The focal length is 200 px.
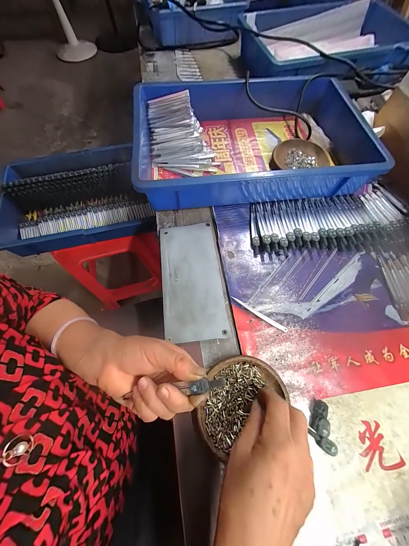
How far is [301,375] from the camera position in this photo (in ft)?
0.897

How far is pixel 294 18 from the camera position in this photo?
1.902 ft

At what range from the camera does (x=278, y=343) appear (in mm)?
291

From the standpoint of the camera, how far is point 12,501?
6.15 inches

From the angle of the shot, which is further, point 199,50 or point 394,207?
point 199,50

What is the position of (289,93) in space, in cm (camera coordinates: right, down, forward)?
(19.4, -40.7, 44.8)

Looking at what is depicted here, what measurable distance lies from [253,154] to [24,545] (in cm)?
59.9

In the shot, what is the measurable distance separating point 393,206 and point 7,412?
0.624 metres

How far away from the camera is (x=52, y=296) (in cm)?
31.6

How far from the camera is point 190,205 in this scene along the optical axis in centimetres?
37.1

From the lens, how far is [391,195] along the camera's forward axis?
0.383 meters

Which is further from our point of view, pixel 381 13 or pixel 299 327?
pixel 381 13

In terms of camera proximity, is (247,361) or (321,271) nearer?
(247,361)

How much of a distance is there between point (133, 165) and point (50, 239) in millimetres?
313

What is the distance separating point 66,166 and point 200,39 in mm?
557

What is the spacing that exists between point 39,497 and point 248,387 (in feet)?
0.731

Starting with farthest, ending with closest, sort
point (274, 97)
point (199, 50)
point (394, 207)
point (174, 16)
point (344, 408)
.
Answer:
point (199, 50)
point (174, 16)
point (274, 97)
point (394, 207)
point (344, 408)

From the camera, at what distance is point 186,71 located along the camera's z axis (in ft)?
1.896

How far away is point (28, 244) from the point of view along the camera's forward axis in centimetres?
45.9

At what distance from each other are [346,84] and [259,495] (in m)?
0.721

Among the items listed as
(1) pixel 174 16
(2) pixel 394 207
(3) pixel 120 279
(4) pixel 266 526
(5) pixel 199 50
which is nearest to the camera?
(4) pixel 266 526

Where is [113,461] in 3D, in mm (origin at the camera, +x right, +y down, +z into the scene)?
(-121, 252, 263)

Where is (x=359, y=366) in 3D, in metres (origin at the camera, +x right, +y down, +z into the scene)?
(0.219, 0.132, 0.279)
